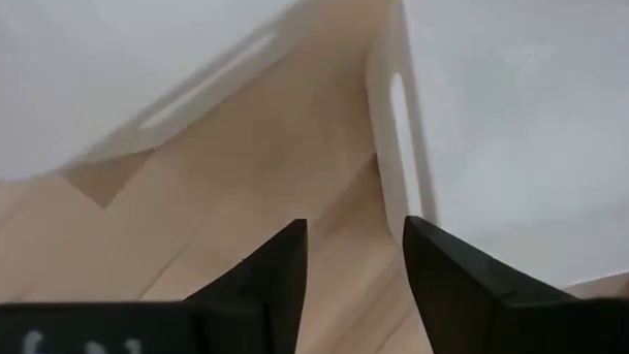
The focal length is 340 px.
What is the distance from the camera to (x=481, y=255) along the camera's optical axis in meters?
0.07

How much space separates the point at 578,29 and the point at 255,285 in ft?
0.83

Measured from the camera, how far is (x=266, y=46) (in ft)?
0.59

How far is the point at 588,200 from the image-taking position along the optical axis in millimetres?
209

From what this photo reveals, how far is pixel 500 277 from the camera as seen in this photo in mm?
64

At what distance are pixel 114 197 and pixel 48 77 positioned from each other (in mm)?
66

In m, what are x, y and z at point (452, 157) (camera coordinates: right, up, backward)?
(0.081, 0.012, -0.194)

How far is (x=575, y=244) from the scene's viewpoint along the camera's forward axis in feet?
0.66

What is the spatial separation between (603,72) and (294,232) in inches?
9.40

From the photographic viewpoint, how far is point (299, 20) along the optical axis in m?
0.18

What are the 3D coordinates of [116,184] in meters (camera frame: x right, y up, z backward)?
(-0.101, -0.004, -0.172)

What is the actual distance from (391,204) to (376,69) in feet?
0.24

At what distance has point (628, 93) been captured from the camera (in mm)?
212

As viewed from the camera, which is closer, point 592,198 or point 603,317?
point 603,317

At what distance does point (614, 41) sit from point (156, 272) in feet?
1.02

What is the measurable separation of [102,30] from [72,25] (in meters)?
0.01

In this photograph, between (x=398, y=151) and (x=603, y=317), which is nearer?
(x=603, y=317)

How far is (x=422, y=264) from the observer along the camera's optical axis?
8.6cm

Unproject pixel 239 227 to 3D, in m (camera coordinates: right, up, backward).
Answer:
(-0.040, -0.027, -0.180)

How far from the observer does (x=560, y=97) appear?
0.672 ft
